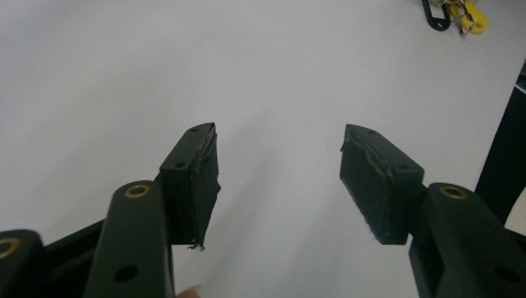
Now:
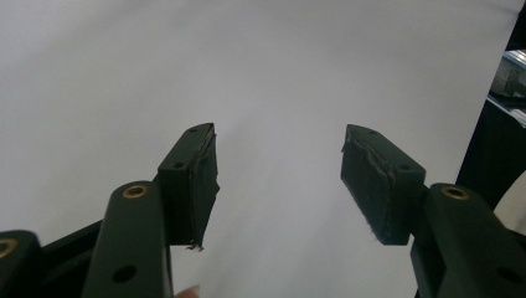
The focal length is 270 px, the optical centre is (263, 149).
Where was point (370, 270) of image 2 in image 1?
[377, 283]
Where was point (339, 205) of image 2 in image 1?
[343, 209]
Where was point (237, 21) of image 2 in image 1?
out of view
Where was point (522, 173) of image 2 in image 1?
out of view
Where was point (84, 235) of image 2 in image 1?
on the gripper
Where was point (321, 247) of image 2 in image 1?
[322, 258]
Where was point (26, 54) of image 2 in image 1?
out of view
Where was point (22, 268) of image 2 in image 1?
on the gripper
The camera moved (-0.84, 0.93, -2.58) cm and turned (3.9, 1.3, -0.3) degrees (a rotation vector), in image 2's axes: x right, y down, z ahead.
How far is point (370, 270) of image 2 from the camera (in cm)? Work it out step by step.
Same point in image 1: (377, 283)
Lens distortion: small
Without the rotation = (377, 283) rotated by (-3.9, -1.3, 0.3) degrees = (373, 306)
Parallax in y = 306 - 270 = 36 px
Pixels from centre = 306 - 149 = 157 px
Depth = (focal length * move down - pixels from centre * move ahead) / parallax = (270 * 0.93 - 157 * (-2.58)) / 36 = (251.1 - (-405.06)) / 36 = 656.16 / 36 = 18.2 cm
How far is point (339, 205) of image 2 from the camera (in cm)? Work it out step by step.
Same point in image 1: (343, 209)
Lens distortion: small
Without the rotation = (343, 209) rotated by (-3.9, -1.3, 0.3) degrees = (337, 229)
Parallax in y = 229 - 205 = 24 px
Pixels from centre = 229 - 149 = 80 px
Depth = (focal length * move down - pixels from centre * move ahead) / parallax = (270 * 0.93 - 80 * (-2.58)) / 24 = (251.1 - (-206.4)) / 24 = 457.5 / 24 = 19.1 cm
